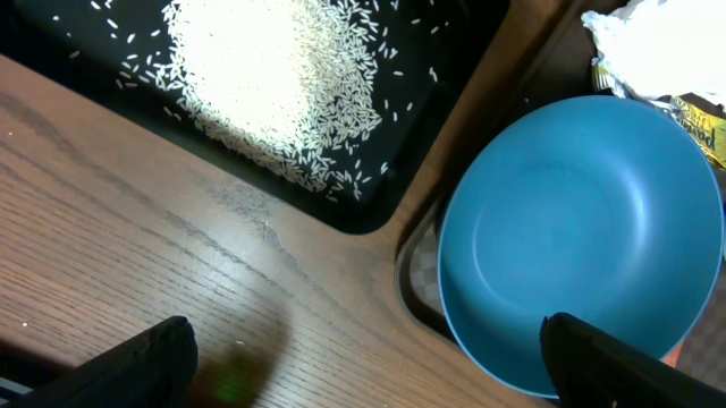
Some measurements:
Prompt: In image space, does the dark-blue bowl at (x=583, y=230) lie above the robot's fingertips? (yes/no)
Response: Yes.

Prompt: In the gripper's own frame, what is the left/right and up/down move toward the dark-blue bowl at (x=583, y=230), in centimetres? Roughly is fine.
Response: Right 17 cm; down 7 cm.

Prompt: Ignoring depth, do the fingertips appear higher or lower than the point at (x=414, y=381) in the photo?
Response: Higher.

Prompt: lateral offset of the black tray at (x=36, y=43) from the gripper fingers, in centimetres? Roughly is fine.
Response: Left 20 cm.

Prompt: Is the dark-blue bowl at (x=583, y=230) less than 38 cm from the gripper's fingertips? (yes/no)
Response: Yes.

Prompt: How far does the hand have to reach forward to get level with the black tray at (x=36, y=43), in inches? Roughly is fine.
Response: 7 in.

